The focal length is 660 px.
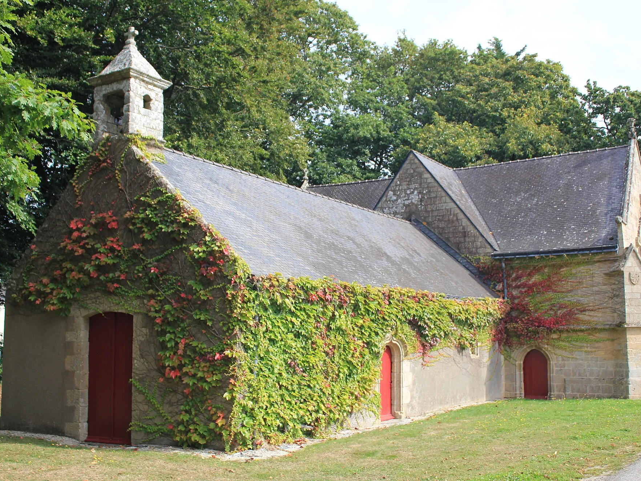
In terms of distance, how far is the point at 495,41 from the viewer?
1697 inches

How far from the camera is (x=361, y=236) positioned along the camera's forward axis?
17894mm

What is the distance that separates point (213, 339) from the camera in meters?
11.2

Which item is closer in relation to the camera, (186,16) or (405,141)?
(186,16)

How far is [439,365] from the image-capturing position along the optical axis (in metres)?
17.2

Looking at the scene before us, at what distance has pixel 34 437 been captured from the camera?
1223cm

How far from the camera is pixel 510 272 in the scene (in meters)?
21.6

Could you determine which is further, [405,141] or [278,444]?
[405,141]

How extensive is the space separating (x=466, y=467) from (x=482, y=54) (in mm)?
36251

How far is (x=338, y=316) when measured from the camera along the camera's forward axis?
1331 cm

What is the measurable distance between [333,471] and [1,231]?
46.3ft

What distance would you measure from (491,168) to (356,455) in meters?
17.9

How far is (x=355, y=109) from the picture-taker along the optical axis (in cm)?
4098

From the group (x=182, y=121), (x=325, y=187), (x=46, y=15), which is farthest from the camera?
(x=325, y=187)

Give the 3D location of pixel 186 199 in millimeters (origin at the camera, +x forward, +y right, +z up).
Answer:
(12328, -2512, 775)

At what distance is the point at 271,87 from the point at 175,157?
40.5 feet

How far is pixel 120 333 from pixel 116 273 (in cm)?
119

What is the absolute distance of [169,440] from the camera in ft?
37.7

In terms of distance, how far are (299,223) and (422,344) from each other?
4278mm

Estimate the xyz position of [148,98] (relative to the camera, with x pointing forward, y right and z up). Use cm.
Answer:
(1404, -365, 302)

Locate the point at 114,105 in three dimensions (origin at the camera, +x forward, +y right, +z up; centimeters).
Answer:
(1425, -445, 291)

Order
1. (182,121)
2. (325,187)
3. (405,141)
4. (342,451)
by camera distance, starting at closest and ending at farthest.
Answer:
(342,451), (182,121), (325,187), (405,141)

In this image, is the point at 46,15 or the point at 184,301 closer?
the point at 184,301
